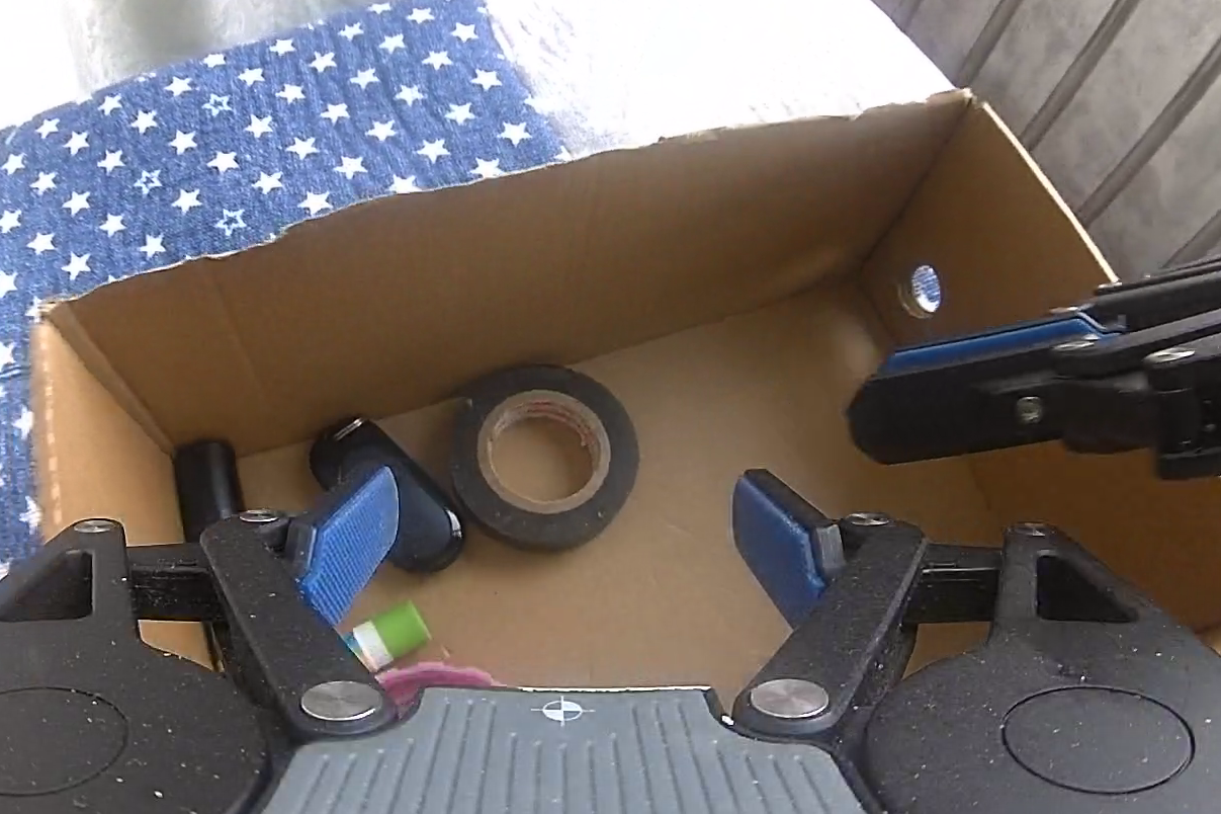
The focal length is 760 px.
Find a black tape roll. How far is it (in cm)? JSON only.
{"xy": [510, 396], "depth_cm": 27.4}
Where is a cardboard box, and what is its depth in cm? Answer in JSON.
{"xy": [723, 277], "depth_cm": 29.2}
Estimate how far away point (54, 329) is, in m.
0.17
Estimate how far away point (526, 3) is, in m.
0.41
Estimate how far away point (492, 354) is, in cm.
27.4
